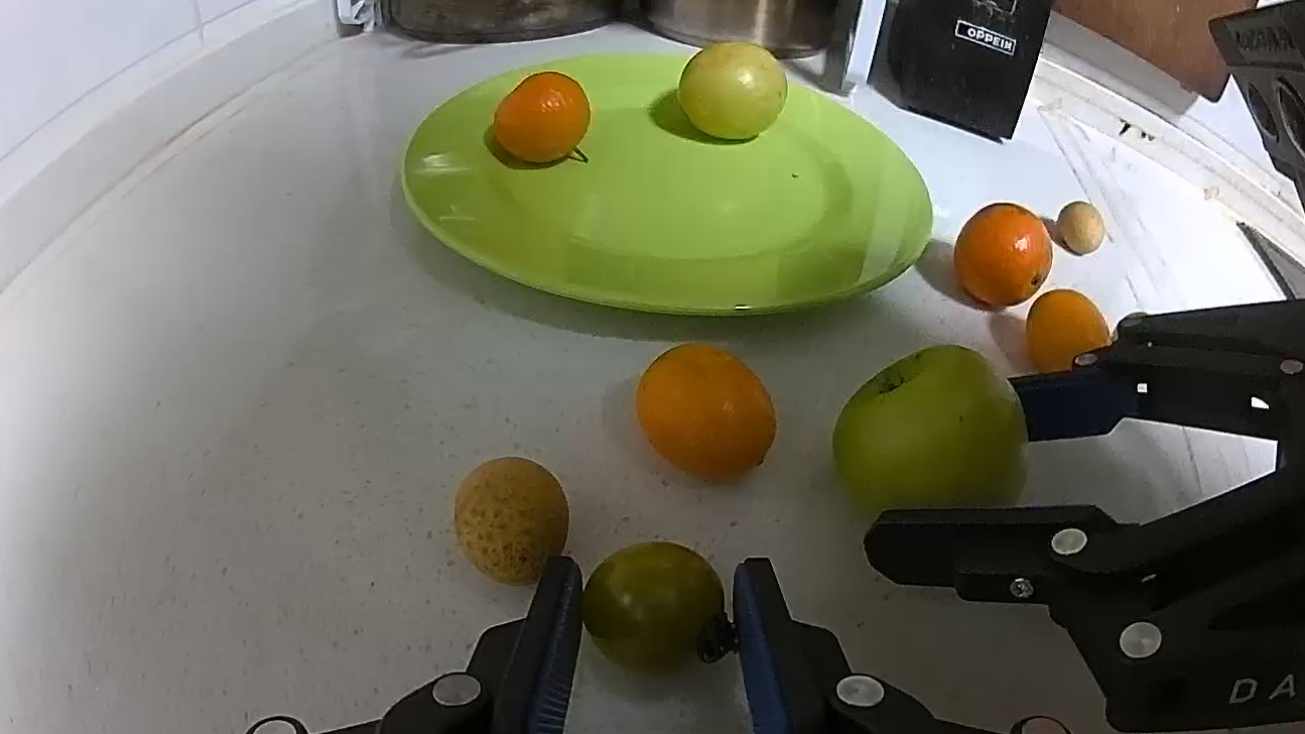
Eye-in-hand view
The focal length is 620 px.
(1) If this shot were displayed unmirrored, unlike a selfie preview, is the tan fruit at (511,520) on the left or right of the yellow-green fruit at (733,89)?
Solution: left
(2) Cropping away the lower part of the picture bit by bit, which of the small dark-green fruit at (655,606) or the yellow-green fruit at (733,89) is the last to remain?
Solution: the yellow-green fruit
